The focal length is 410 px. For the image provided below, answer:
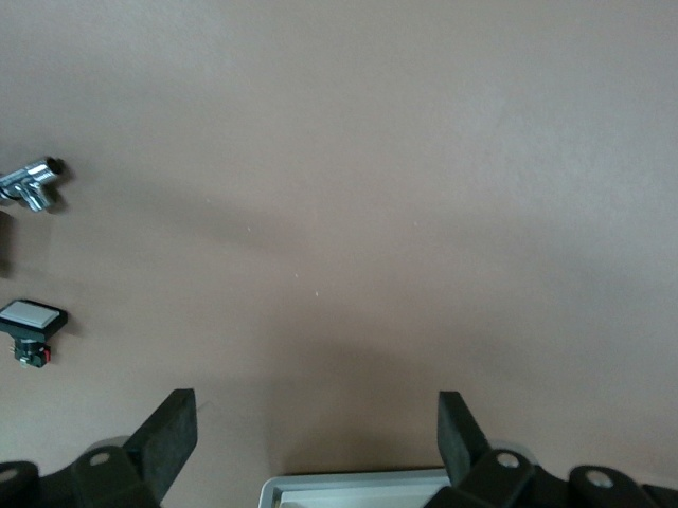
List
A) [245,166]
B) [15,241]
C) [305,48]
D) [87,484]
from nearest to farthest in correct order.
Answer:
[87,484] < [305,48] < [245,166] < [15,241]

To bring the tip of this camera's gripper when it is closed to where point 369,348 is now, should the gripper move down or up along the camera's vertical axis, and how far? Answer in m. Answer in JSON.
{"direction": "down", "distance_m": 0.025}

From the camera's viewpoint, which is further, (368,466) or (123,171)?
(368,466)

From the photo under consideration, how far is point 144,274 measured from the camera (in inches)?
14.86

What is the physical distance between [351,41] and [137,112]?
0.18 m

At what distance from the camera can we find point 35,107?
333 millimetres

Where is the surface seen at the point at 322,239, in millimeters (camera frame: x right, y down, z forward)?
(-18, -17, 365)

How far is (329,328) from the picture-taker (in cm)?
39.2

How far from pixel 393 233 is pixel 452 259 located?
0.196 feet

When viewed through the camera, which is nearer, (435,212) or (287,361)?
(435,212)

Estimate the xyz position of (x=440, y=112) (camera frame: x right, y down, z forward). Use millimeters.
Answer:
(79, -118, 331)

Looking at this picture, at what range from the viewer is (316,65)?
0.32m

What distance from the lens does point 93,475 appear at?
97mm

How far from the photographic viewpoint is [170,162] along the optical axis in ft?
1.13

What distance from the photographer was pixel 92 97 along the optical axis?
0.33 m

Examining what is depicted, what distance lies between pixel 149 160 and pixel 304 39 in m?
0.16

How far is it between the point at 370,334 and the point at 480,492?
306 millimetres

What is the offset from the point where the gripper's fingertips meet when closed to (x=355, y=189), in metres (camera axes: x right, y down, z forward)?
(0.021, -0.121, 0.187)

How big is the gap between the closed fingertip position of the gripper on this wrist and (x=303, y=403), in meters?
0.27

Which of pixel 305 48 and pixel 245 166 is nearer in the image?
pixel 305 48

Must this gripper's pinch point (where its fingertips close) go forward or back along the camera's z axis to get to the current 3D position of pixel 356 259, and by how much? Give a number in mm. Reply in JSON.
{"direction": "forward", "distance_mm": 207}

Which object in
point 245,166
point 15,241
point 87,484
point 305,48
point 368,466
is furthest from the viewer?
point 368,466

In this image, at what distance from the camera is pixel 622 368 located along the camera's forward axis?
1.325 feet

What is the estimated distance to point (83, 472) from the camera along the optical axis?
0.324ft

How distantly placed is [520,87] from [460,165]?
0.07 m

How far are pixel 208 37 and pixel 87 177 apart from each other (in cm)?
15.7

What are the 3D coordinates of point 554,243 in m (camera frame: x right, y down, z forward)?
(0.189, -0.013, 0.364)
